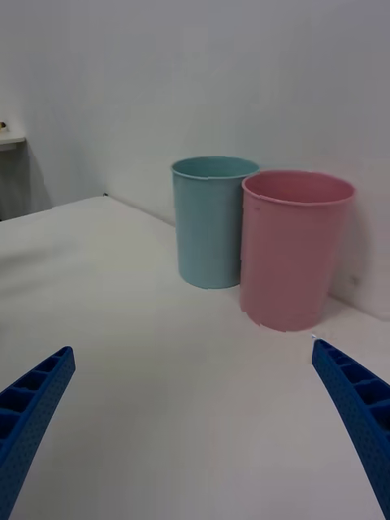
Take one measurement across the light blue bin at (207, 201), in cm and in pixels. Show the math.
True size ~ 26.3 cm
Opposite edges: (215, 157), (215, 288)
Size in the image = 288 - 157 = 131 px
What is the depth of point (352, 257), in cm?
55.0
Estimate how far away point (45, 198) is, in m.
1.648
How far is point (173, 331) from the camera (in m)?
0.524
